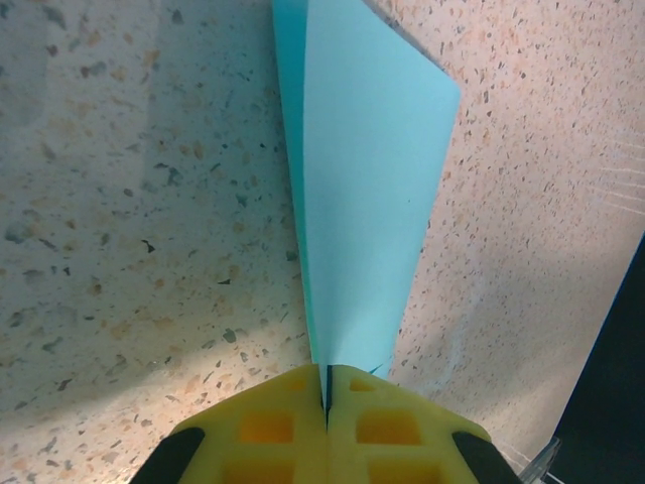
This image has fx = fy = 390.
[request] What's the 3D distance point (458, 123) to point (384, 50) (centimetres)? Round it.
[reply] 5 centimetres
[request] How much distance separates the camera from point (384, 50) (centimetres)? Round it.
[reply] 10 centimetres
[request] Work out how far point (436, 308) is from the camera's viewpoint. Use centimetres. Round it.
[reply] 18 centimetres
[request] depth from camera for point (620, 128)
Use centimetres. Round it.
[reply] 27 centimetres
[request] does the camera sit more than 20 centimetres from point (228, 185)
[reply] no
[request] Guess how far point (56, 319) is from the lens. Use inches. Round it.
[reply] 3 inches
